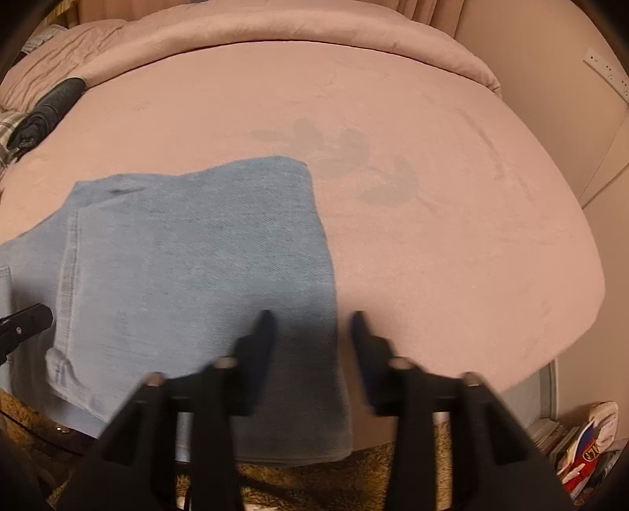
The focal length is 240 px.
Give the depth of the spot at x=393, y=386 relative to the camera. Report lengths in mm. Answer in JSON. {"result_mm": 71}
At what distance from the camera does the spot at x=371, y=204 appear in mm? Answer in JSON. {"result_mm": 160}
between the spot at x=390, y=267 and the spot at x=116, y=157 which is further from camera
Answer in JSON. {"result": "spot at x=116, y=157"}
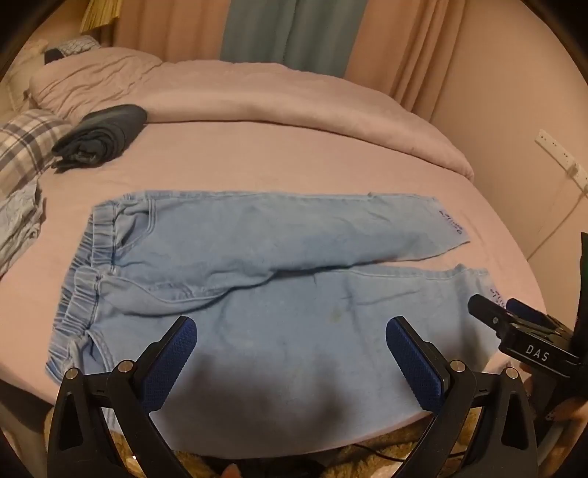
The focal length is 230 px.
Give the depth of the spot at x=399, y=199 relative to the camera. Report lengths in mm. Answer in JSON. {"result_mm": 369}
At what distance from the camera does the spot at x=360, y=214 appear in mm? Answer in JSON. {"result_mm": 315}
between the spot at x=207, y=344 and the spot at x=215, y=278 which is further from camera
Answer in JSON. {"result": "spot at x=215, y=278"}
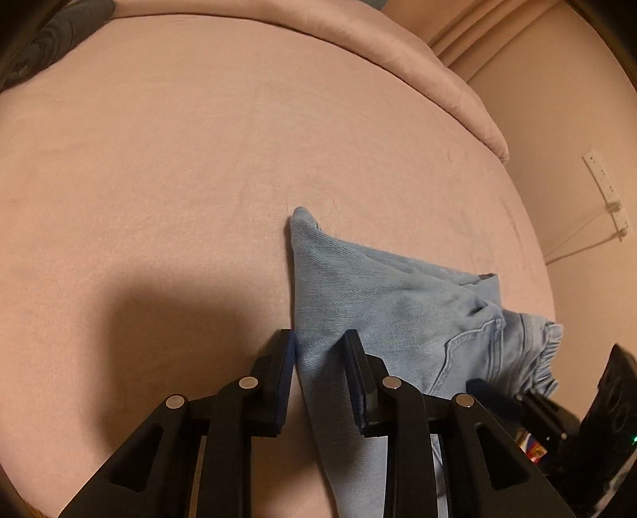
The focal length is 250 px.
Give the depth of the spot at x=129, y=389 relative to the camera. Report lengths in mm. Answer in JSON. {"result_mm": 80}
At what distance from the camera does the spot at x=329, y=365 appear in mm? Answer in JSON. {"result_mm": 119}
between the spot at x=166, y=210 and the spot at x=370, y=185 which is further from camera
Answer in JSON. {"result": "spot at x=370, y=185"}
